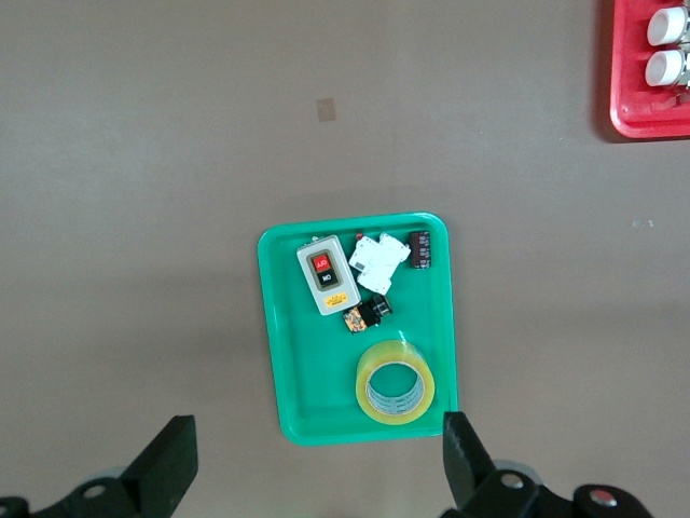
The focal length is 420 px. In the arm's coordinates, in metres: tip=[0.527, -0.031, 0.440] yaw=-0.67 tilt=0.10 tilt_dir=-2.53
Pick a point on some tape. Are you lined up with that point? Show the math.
Tape: at (394, 353)
Spot straight below the gripper: (349, 252)
Offset right in the image ≈ 0.060 m
Offset up in the image ≈ -0.139 m
Image right, in the arm's axes = (cos(yaw), sin(yaw)) = (cos(-0.67), sin(-0.67)) = (0.784, -0.621)
Image up, in the arm's axes = (-sin(yaw), cos(yaw)) = (0.621, 0.784)
Move = offset right · image right + offset up · image up = 0.060 · (0.784, -0.621) + (-0.139) · (0.621, 0.784) = (-0.039, -0.146) m
Target = tip + move = (0.527, -0.031) + (-0.039, -0.146) = (0.488, -0.177) m
Distance to move = √((-0.039)² + (-0.146)²) = 0.151 m
Lined up (within 0.02 m)? 0.151 ≥ 0.02, so no
